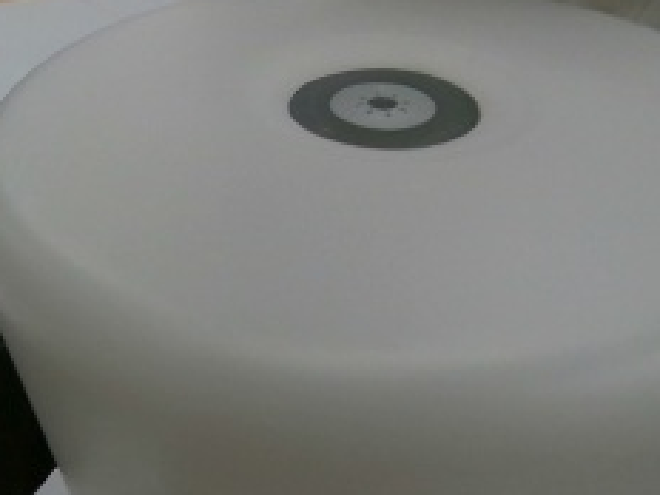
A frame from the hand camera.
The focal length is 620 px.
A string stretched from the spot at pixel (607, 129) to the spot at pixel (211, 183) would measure 4.4 cm.
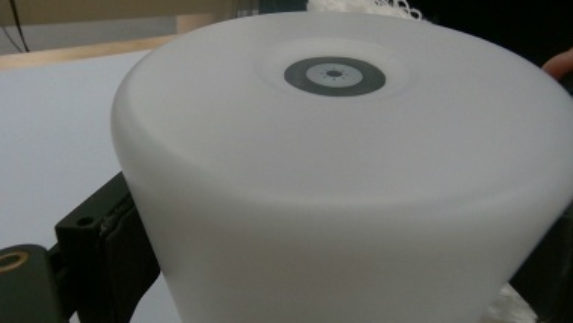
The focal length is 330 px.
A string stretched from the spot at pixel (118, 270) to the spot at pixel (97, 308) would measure 1.0 cm.
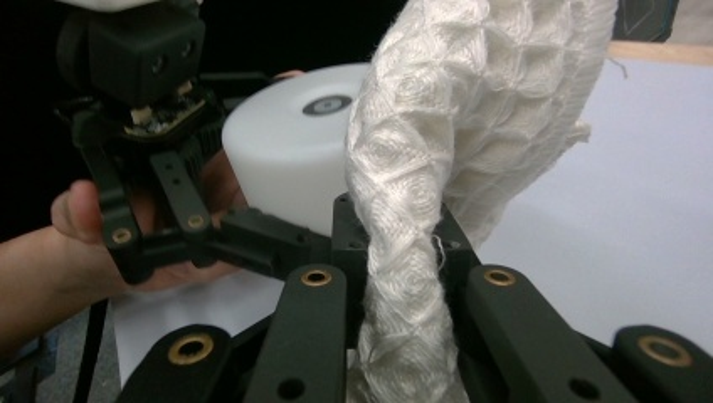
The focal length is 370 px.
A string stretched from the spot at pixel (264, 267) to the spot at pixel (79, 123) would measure 10.2 cm.
